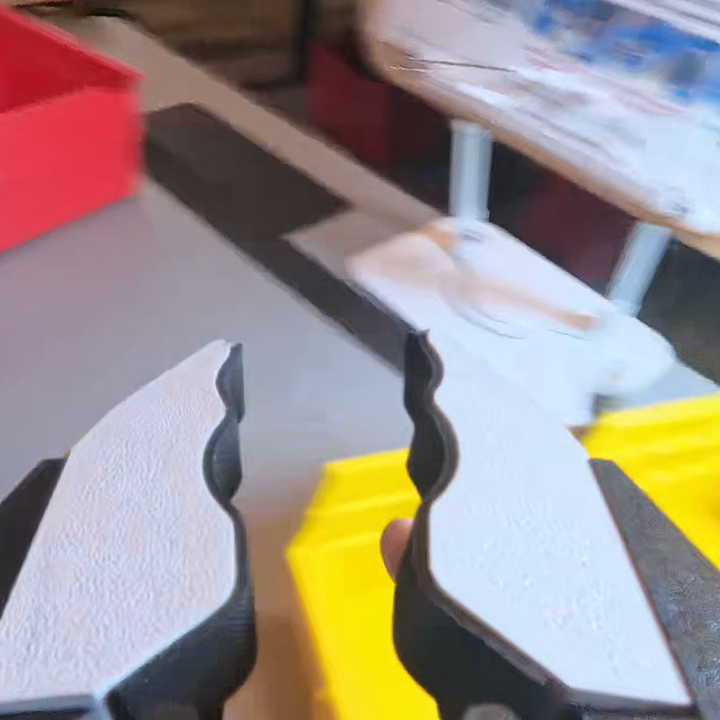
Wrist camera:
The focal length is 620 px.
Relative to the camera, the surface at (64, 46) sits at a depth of 0.502 m.
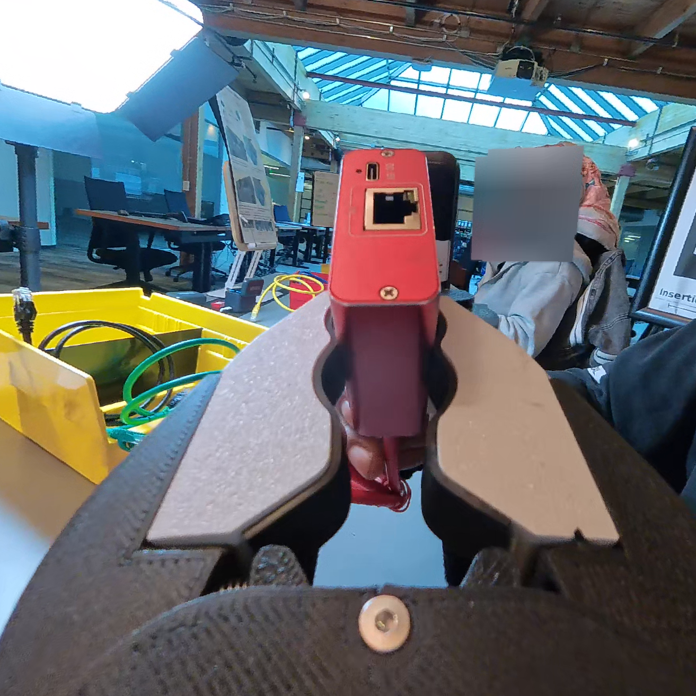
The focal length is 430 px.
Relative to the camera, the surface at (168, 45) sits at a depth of 0.619 m.
